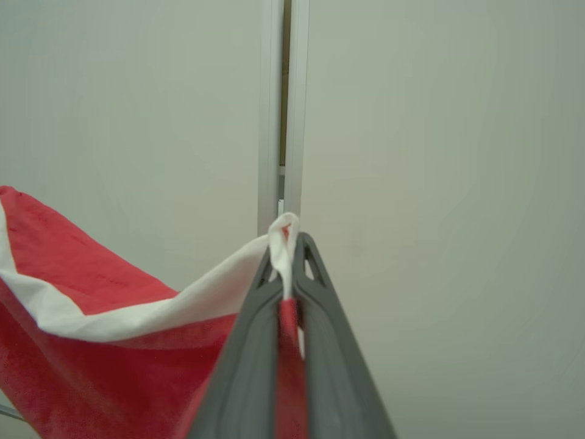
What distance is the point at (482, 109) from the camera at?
The point at (482, 109) appears at a camera distance of 47.0 cm.
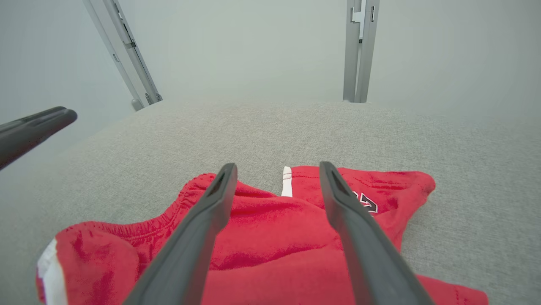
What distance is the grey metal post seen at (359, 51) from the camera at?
The grey metal post seen at (359, 51) appears at a camera distance of 60.1 cm.
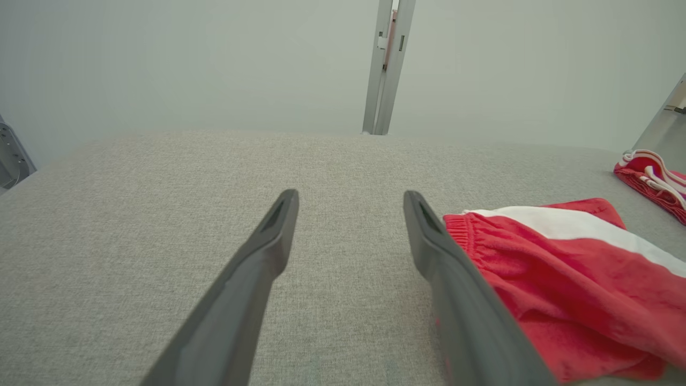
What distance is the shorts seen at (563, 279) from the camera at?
The shorts seen at (563, 279) appears at a camera distance of 14.5 cm.
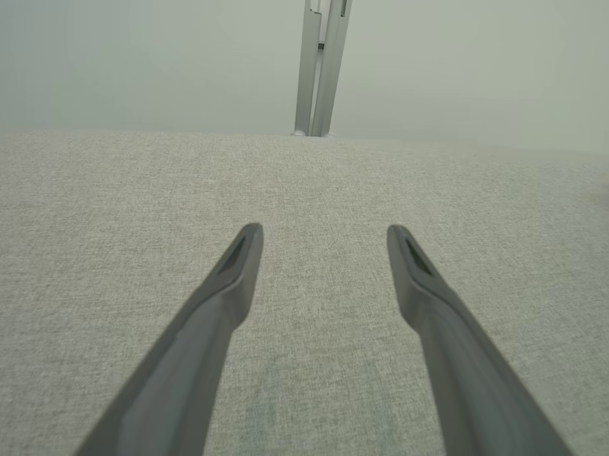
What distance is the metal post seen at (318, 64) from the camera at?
The metal post seen at (318, 64) appears at a camera distance of 59.0 cm.
